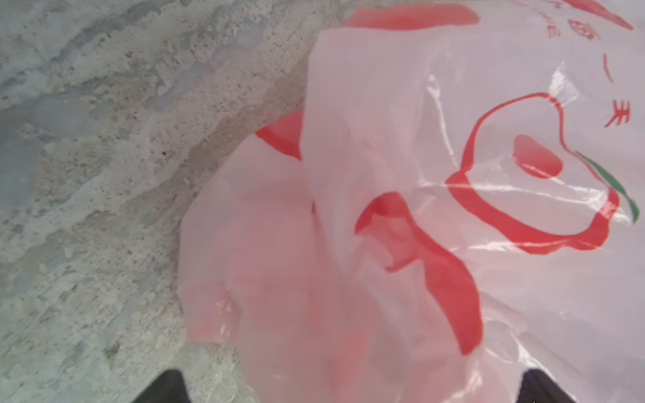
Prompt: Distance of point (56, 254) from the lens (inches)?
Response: It's 6.1 inches away.

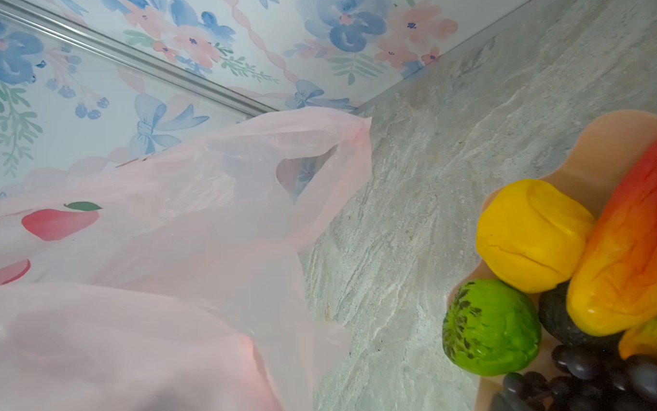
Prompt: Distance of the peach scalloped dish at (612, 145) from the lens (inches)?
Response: It's 8.7 inches away.

